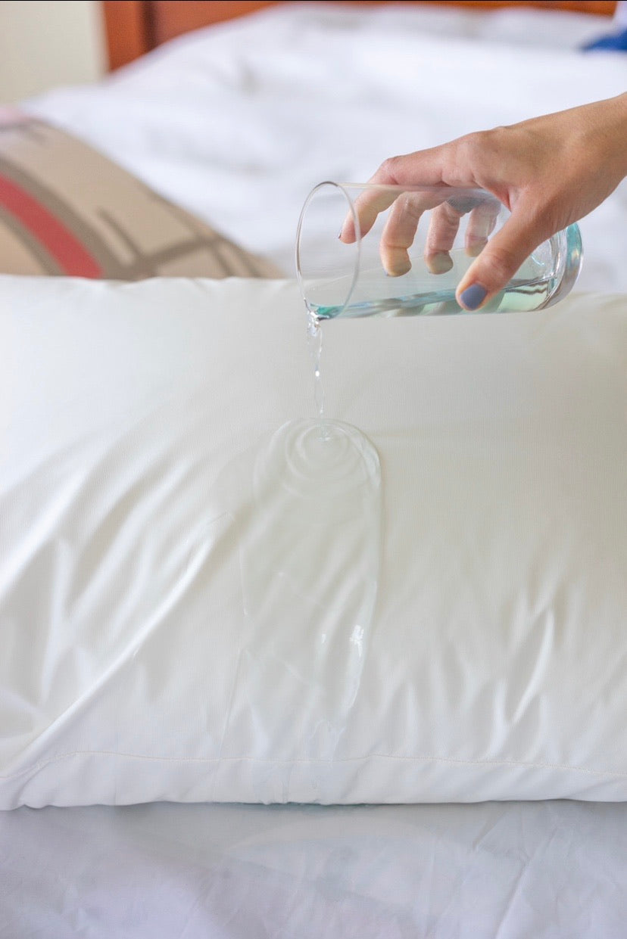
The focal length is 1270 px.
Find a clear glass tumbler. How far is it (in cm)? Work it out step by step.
Location: (415, 253)
Edge pixels: (296, 244), (578, 264)
Apparent size = sqrt((578 - 296)^2 + (264 - 244)^2) = 283 px
Real size ≈ 14.0 cm
Depth = focal length * real size / apparent size = 1270 * 14.0 / 283 = 62.8 cm
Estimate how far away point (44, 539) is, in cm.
62.0
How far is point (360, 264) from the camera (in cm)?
61.5
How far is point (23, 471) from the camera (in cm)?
63.9
